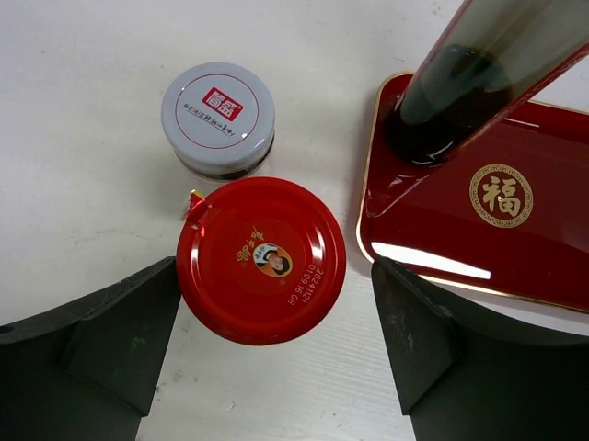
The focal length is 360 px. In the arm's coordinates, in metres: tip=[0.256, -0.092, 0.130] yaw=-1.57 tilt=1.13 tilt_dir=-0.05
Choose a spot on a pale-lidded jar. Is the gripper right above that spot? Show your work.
Pale-lidded jar: pixel (218, 118)
Going straight down, the gripper lands at: (276, 265)
Error right in the image ≈ -0.029 m
Error up in the image ≈ 0.080 m
Image right, in the arm's axes = (cos(yaw), sin(yaw)) = (cos(-1.57), sin(-1.57)) = (0.001, -1.000)
Image up, in the arm's axes = (-sin(yaw), cos(yaw)) = (1.000, 0.001)
Move = error right × image right + error up × image up = -0.029 × (0.001, -1.000) + 0.080 × (1.000, 0.001) = (0.080, 0.029) m
New position = tip + move = (0.256, -0.092) + (0.080, 0.029) = (0.336, -0.063) m
Length of the move = √(0.080² + 0.029²) = 0.085 m
Lined up (within 0.02 m)? 0.085 ≥ 0.02, so no
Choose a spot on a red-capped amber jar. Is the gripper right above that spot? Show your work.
Red-capped amber jar: pixel (259, 260)
Going straight down, the gripper lands at: (276, 265)
Error right in the image ≈ -0.007 m
Error up in the image ≈ -0.001 m
Image right, in the arm's axes = (cos(yaw), sin(yaw)) = (cos(-1.57), sin(-1.57)) = (0.001, -1.000)
Image up, in the arm's axes = (-sin(yaw), cos(yaw)) = (1.000, 0.001)
Move = error right × image right + error up × image up = -0.007 × (0.001, -1.000) + (-0.001) × (1.000, 0.001) = (-0.001, 0.007) m
New position = tip + move = (0.256, -0.092) + (-0.001, 0.007) = (0.255, -0.085) m
Length of the move = √((-0.001)² + 0.007²) = 0.007 m
Lined up (within 0.02 m)? 0.007 < 0.02, so yes
